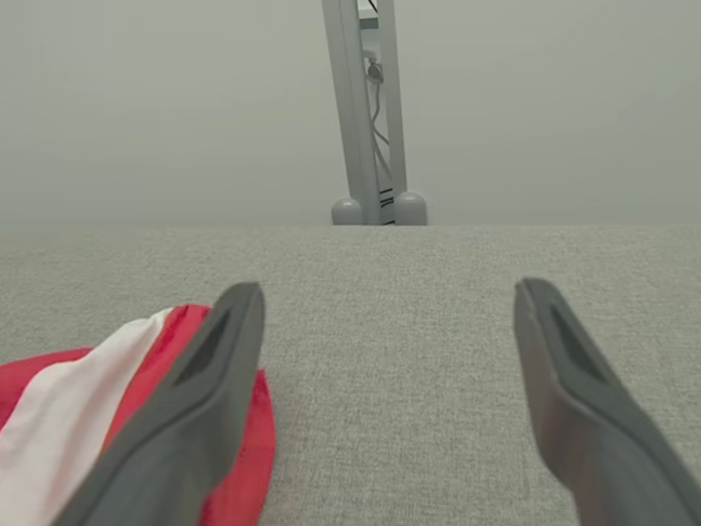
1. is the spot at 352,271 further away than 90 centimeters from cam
No
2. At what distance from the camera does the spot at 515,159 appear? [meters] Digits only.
0.680
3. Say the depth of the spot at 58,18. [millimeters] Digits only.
671
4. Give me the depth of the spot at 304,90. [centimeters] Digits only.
67.3
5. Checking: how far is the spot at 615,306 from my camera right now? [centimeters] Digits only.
30.7
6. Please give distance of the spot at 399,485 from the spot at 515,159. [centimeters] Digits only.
52.3
